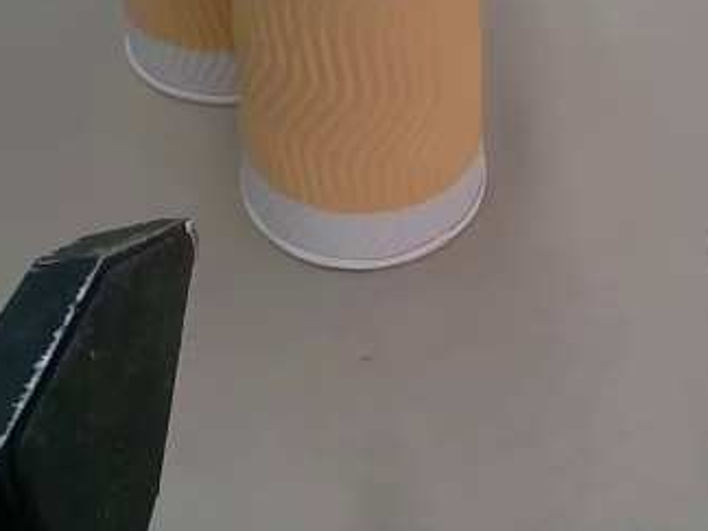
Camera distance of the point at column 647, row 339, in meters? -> 0.210 meters.
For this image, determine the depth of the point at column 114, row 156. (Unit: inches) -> 9.7 inches.
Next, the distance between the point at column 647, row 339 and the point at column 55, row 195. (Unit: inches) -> 6.3 inches.
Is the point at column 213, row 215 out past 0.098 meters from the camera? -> Yes.
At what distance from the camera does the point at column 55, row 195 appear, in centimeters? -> 23.8 centimeters.
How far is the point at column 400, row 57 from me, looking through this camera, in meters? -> 0.185 meters.
